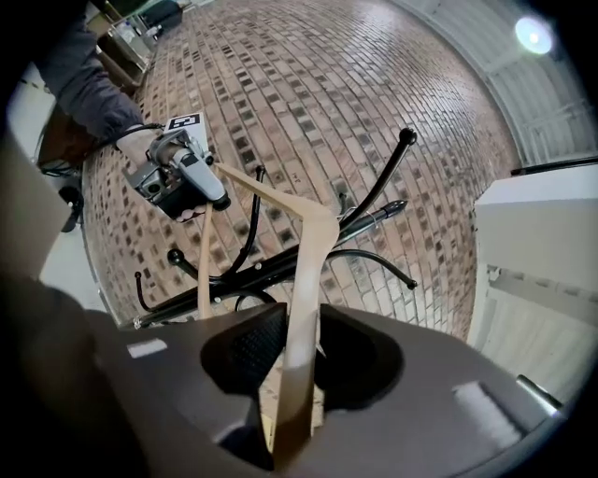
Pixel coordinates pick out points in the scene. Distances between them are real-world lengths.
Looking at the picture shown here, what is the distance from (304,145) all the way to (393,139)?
379 mm

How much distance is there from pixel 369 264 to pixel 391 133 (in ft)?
1.805

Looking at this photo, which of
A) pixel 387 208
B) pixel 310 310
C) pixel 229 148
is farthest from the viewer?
pixel 229 148

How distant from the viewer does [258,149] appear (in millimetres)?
436

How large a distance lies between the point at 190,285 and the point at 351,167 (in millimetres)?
754

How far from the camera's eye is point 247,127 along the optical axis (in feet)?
1.399

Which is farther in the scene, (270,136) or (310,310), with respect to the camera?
(270,136)

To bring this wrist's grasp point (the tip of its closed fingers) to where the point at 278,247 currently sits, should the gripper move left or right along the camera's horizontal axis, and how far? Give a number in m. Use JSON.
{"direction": "left", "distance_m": 0.069}

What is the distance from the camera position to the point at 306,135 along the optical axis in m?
0.440

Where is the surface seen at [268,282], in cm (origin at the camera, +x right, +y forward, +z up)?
(-5.8, 23.6, -8.1)

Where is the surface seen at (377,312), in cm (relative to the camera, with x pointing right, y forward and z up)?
(31.7, 50.7, -31.7)

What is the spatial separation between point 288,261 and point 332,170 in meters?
0.370

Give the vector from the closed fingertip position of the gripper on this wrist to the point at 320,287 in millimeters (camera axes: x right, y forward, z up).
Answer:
(75, 377, -128)

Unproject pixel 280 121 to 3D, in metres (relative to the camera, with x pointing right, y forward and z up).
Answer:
(-0.076, 0.431, 0.417)

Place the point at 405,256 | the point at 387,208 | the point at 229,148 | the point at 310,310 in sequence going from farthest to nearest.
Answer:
1. the point at 405,256
2. the point at 229,148
3. the point at 387,208
4. the point at 310,310

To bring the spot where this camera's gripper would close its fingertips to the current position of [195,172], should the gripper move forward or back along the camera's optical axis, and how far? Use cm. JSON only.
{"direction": "forward", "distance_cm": 3.3}

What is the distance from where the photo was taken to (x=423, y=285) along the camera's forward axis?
0.512 meters

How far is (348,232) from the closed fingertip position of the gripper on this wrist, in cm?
17.8

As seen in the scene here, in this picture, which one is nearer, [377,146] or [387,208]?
[387,208]

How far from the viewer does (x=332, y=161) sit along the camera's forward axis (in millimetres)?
452

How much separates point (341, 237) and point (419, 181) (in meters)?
0.533

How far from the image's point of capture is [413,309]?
1.705ft

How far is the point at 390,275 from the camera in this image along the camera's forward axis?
1.628ft

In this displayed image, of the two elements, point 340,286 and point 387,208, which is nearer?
point 387,208

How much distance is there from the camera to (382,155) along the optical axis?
18.03 inches

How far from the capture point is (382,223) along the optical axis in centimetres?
47.8

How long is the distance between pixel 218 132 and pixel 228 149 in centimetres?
10.2
